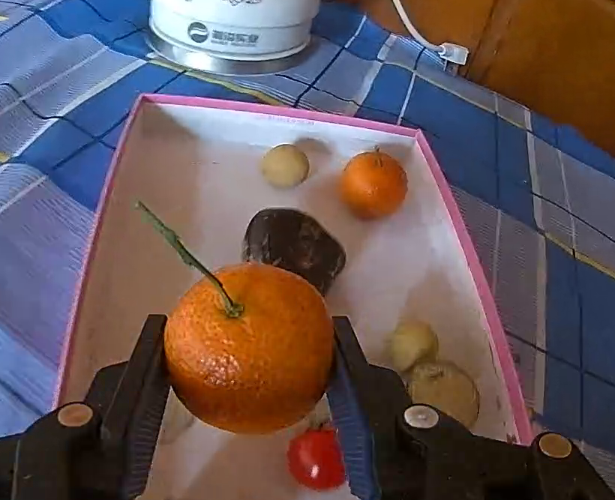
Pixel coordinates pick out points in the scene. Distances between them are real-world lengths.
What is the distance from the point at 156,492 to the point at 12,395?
7.1 centimetres

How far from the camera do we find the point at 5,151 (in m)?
0.237

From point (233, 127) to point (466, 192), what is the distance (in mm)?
173

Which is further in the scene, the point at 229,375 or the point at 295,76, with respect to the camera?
the point at 295,76

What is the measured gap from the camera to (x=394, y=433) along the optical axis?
0.078 metres

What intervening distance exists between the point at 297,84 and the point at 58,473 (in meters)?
0.347

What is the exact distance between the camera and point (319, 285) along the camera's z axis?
0.208 metres

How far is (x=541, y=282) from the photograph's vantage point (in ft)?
0.950

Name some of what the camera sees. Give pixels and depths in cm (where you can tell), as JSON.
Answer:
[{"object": "green stem", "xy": [190, 260]}, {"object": "cherry tomato", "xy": [314, 457], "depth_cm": 15.5}, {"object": "small tangerine", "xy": [373, 183], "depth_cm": 25.2}, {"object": "pink-rimmed tray", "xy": [460, 240], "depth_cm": 24.4}, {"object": "dark water chestnut", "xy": [294, 247]}]

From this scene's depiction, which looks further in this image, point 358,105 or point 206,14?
point 358,105

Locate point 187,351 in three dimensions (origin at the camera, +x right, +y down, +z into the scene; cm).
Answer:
(-2.5, 2.2, 9.5)

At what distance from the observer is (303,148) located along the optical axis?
295 millimetres

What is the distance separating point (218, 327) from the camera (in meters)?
0.095

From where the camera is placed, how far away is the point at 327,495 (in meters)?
0.167

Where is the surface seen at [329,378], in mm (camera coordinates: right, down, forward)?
(6, 30, 105)

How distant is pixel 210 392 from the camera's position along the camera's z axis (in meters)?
0.093

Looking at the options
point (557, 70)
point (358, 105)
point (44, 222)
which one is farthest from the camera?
point (557, 70)

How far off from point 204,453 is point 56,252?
0.119 meters
